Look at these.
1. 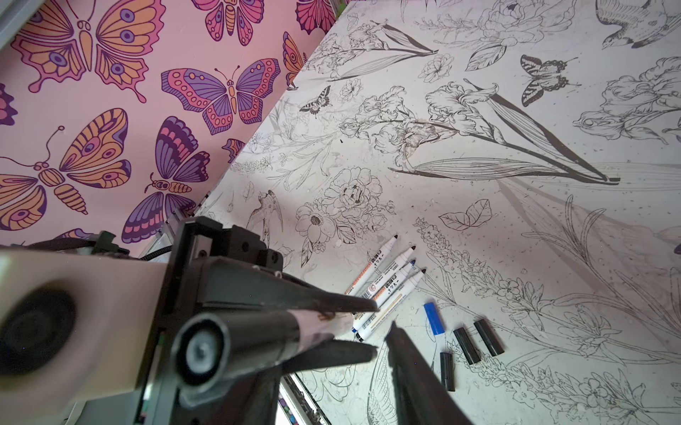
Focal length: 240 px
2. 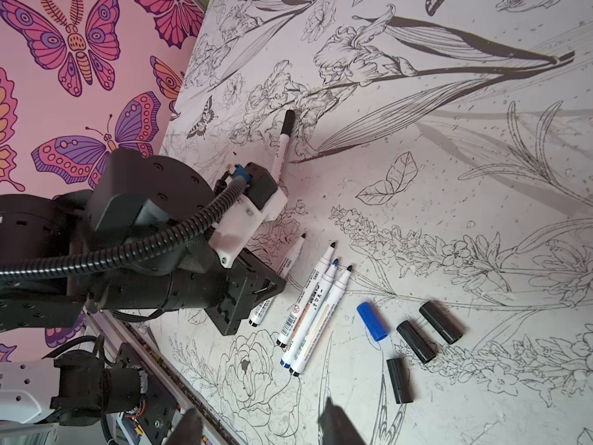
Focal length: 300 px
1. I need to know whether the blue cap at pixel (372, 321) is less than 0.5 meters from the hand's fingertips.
yes
